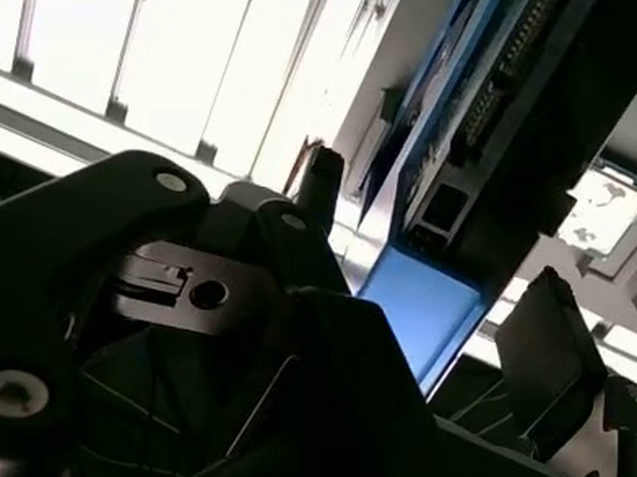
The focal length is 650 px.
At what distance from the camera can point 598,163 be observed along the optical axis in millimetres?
242

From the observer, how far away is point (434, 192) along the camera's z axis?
0.369 feet

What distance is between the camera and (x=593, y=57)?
98 mm

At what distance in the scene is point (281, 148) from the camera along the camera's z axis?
0.917 ft

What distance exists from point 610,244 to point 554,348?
0.147m

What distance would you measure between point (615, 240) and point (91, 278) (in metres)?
0.225

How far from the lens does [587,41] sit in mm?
98

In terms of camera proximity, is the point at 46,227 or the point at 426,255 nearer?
the point at 46,227

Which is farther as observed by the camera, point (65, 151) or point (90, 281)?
point (65, 151)

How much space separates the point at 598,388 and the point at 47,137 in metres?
0.254

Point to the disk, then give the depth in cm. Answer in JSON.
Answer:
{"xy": [424, 313], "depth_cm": 11.8}

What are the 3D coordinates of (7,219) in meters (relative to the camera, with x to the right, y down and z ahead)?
(-0.039, -0.002, 0.085)

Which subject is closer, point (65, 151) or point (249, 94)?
point (249, 94)

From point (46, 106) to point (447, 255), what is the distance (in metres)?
0.223

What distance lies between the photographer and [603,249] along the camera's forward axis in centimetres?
25.5

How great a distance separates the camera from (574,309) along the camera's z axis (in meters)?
0.136

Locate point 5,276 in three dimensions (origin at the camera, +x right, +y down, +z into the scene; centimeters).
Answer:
(-3.5, 0.4, 7.6)

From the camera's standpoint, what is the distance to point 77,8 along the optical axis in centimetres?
26.6
